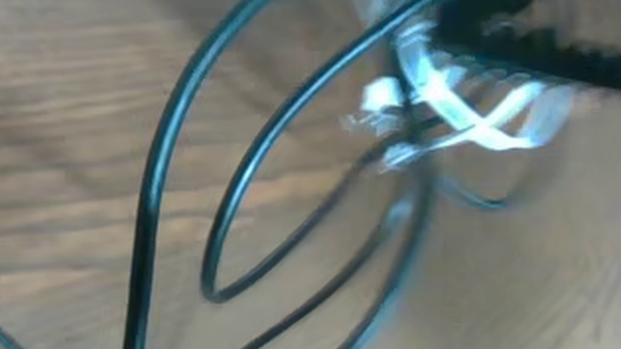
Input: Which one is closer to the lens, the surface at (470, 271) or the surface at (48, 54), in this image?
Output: That would be the surface at (48, 54).
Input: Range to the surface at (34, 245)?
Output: Estimated at 28 centimeters.
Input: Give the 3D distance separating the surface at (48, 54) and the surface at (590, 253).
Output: roughly 49 centimeters
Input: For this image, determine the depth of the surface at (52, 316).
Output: That's 27 centimeters.
